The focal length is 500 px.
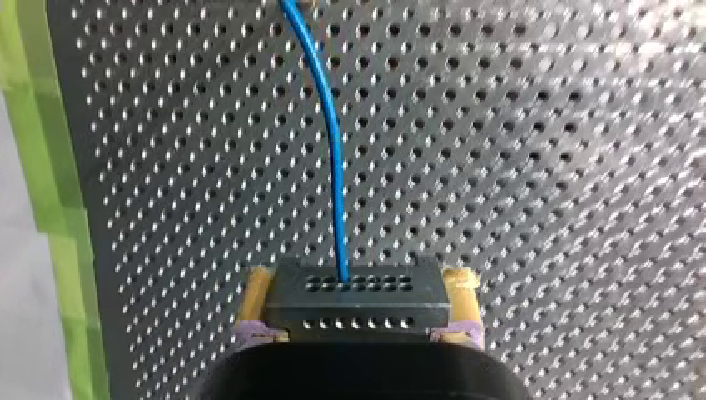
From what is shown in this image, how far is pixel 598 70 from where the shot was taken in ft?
1.053

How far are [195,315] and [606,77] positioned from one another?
0.368 m

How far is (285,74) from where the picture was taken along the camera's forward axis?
35.4 cm

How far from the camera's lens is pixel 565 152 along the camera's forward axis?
344mm

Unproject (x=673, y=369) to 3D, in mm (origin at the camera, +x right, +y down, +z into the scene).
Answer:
(244, 119, 385)

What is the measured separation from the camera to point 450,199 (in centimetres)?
36.7

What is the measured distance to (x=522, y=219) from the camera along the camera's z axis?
0.364 m

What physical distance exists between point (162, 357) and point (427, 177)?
297 millimetres

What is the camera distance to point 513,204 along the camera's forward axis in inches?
14.19

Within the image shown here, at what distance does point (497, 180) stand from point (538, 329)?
12.5cm

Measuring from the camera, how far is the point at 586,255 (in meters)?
0.365

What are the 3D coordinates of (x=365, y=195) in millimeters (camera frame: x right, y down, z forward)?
(8, -14, 376)

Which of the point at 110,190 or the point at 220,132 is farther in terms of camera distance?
the point at 110,190

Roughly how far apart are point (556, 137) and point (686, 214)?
104mm

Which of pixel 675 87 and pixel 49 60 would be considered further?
pixel 49 60

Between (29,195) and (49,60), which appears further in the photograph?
(29,195)

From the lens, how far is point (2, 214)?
439 millimetres

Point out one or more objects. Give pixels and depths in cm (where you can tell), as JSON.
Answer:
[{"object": "black connector", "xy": [358, 304], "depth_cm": 11.1}, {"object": "blue cable", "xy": [333, 167]}]
